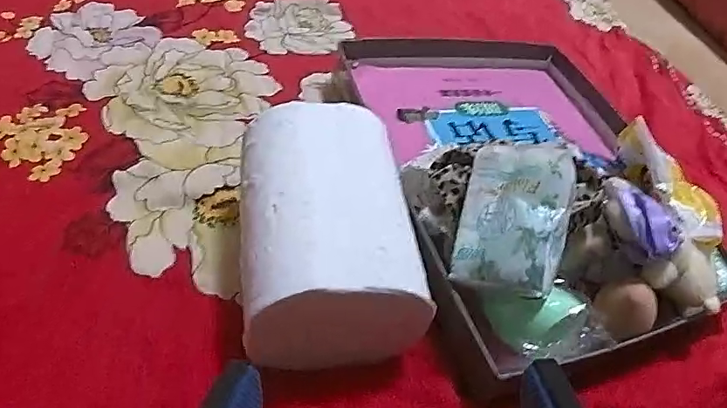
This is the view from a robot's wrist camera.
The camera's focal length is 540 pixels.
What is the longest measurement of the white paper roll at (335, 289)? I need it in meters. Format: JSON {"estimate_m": 0.139}
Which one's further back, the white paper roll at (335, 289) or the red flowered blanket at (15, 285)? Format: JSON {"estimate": "red flowered blanket"}
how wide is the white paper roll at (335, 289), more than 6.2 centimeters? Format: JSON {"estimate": true}
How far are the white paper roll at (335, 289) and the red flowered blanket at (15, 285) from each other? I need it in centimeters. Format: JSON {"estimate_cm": 20.5}
